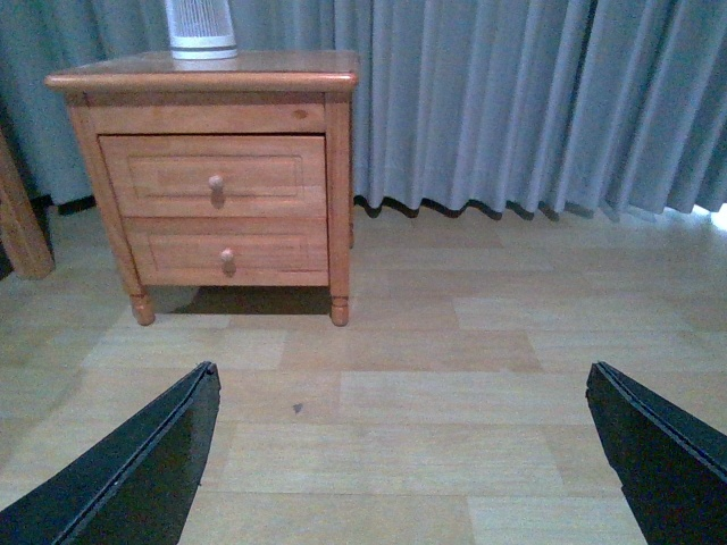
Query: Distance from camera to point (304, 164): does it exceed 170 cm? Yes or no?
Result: no
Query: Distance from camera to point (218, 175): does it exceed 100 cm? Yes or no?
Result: no
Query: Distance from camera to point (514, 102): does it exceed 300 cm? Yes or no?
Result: no
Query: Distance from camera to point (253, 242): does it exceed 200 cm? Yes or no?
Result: no
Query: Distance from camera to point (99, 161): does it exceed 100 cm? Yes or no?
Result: no
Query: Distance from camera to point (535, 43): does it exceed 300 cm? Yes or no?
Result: no
